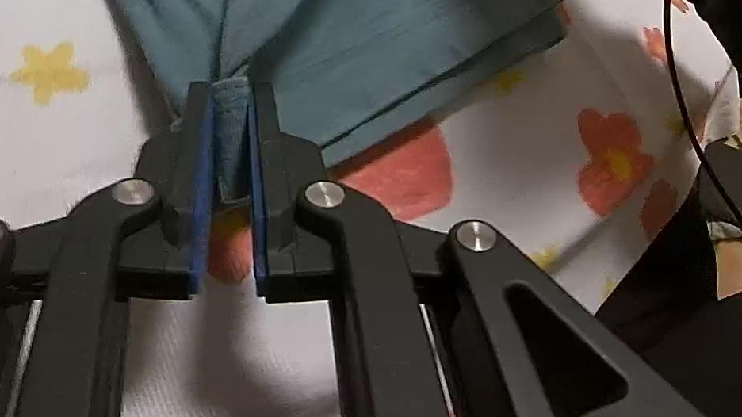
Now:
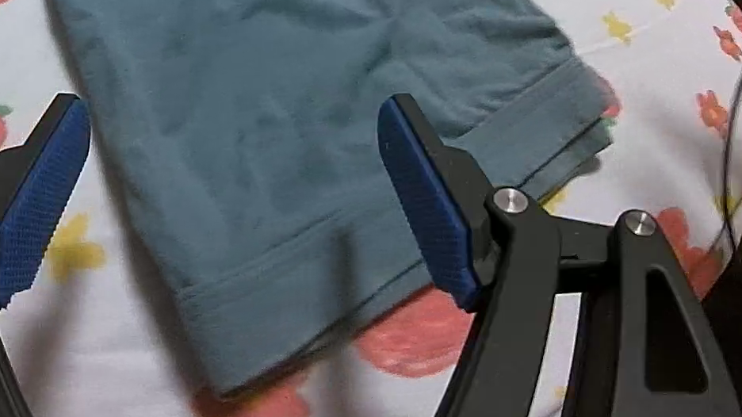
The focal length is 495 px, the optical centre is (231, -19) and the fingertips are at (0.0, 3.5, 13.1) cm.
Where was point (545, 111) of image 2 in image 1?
out of view
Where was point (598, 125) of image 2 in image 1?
[555, 12]
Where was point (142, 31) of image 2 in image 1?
out of view
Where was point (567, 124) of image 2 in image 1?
[526, 6]
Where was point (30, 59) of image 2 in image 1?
out of view
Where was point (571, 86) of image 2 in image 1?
out of view
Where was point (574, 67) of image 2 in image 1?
out of view
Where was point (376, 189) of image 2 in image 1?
[350, 37]
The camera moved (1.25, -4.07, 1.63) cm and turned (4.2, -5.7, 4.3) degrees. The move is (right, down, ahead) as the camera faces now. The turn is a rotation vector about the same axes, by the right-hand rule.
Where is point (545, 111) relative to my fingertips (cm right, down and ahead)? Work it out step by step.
Same point in image 1: out of view, so can't triangulate
Depth ≈ 15.7 cm
Right of the camera ≈ 12.0 cm
Down from the camera ≈ 5.0 cm
From the fingertips = (right, down, depth) - fingertips = (12.0, 5.0, 15.7) - (0.0, 3.5, 13.1) = (12.0, 1.5, 2.6) cm
Between the fingers? no
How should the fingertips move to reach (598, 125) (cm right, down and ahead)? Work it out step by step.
Same point in image 1: (555, 12)
Lens distortion: too large to triangulate
Depth ≈ 15.2 cm
Right of the camera ≈ 14.8 cm
Down from the camera ≈ 5.8 cm
From the fingertips = (right, down, depth) - fingertips = (14.8, 5.8, 15.2) - (0.0, 3.5, 13.1) = (14.8, 2.3, 2.1) cm
Between the fingers? no
